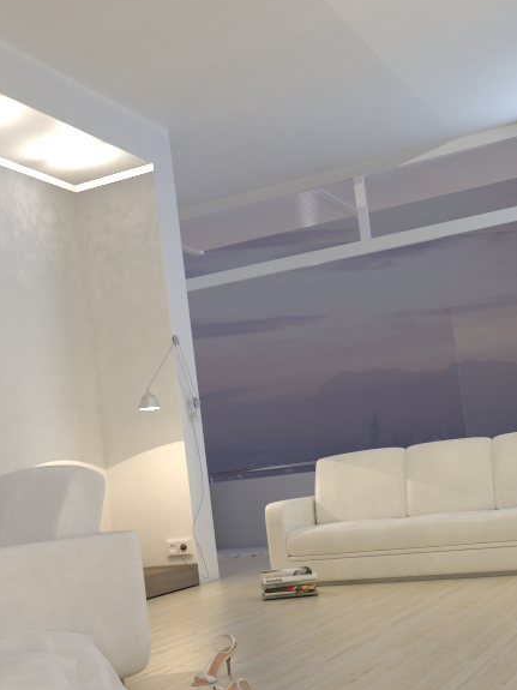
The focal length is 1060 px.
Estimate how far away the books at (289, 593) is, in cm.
650.7
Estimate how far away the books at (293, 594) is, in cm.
650.5
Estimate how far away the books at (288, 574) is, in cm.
651.5
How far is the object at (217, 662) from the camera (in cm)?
394.8
